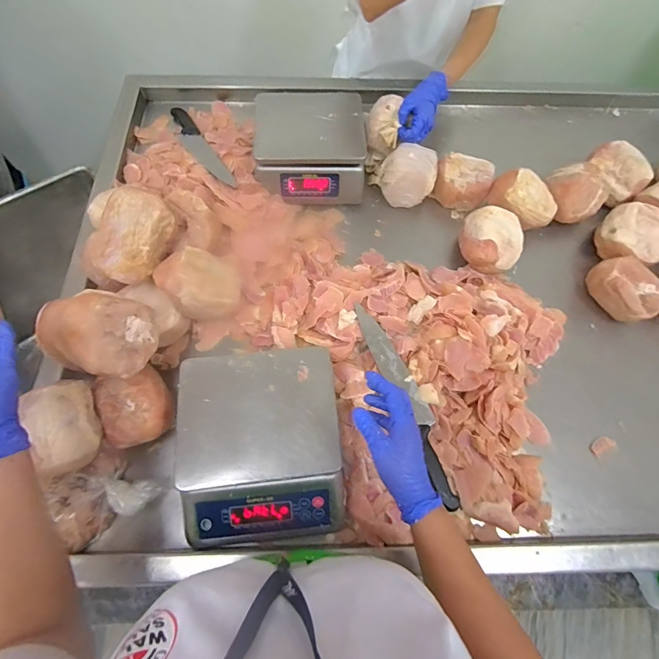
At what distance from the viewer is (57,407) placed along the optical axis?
0.544 m

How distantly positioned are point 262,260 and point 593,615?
1.572 meters

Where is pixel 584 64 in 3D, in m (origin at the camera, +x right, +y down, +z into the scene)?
(0.909, -0.948, 1.366)

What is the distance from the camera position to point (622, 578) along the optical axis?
4.252 feet

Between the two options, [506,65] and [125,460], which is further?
[506,65]

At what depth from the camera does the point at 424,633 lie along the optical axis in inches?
10.42

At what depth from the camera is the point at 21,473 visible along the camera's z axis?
38.9cm

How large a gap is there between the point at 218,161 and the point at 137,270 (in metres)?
0.325

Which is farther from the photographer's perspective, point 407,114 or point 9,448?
point 407,114

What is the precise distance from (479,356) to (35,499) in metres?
0.634

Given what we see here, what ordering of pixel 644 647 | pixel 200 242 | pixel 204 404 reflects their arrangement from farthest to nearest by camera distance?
pixel 644 647, pixel 200 242, pixel 204 404

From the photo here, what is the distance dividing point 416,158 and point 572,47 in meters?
1.074

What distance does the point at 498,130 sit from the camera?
104.4 cm

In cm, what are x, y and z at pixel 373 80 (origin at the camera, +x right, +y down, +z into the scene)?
(10.8, -61.1, 94.0)

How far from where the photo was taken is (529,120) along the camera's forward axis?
1.028 metres

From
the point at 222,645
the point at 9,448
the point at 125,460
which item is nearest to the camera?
the point at 222,645

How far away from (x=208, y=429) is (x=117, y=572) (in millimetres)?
227

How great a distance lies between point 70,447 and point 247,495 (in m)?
0.255

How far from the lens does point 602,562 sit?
0.543 metres

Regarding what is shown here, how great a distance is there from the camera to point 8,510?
15.19 inches

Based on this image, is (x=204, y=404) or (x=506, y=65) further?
(x=506, y=65)

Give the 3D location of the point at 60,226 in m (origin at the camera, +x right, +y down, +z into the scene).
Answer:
(-0.823, -0.314, 1.171)

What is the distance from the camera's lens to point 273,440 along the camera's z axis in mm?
541
